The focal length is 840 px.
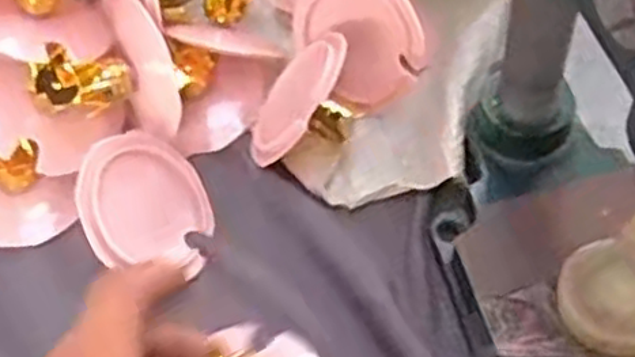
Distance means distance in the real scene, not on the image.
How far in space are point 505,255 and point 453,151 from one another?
0.208ft

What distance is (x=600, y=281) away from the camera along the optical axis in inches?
13.84

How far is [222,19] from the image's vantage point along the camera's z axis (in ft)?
1.530

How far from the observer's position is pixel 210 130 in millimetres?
532

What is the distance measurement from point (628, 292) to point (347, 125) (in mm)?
176

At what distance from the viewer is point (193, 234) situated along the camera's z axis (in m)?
0.422

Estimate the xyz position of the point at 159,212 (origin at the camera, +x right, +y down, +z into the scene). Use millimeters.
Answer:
(-78, 17, 411)

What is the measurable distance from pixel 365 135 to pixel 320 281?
9.1 centimetres

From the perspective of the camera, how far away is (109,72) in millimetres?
421

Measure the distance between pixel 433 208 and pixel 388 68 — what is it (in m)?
0.087

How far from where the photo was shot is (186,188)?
0.428 m

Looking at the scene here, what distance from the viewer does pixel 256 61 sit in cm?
48.1

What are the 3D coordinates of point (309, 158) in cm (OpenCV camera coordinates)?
(-0.4, -1.0, 44.2)

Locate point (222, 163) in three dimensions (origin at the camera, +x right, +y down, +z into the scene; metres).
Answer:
(-0.051, -0.008, 0.448)

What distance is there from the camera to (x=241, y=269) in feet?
1.356

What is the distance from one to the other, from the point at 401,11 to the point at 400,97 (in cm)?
5.0

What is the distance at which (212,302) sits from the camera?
405 mm
